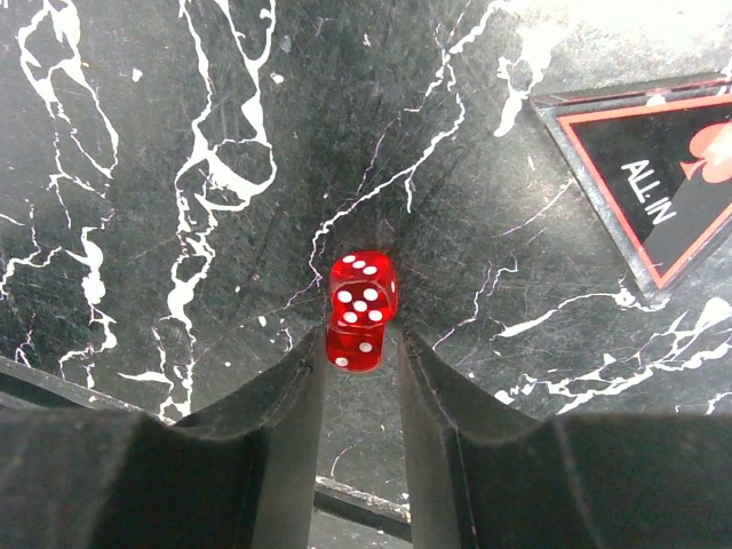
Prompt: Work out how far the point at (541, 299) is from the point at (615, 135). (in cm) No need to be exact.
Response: About 5 centimeters apart.

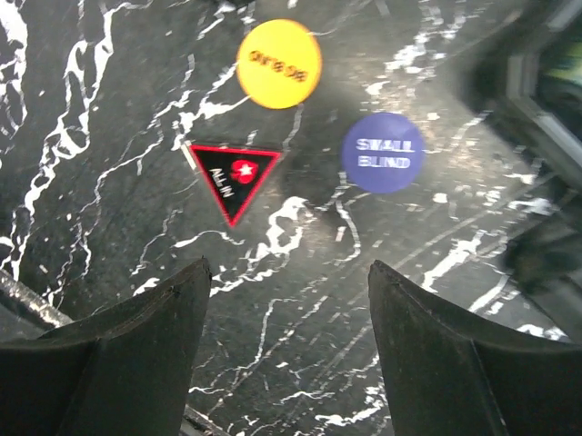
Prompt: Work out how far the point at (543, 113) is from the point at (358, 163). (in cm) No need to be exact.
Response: About 9 centimeters apart.

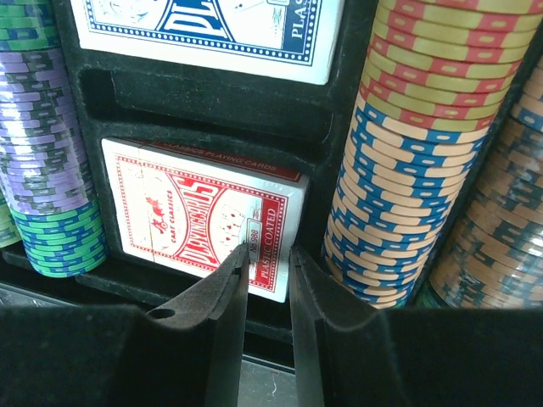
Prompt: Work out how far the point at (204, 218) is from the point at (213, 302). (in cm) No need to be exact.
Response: About 7 centimeters apart.

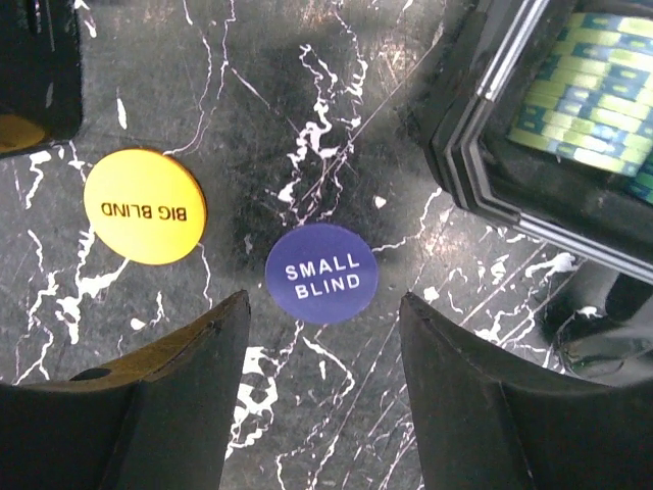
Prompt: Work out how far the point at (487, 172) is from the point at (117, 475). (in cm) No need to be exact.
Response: About 10 centimeters apart.

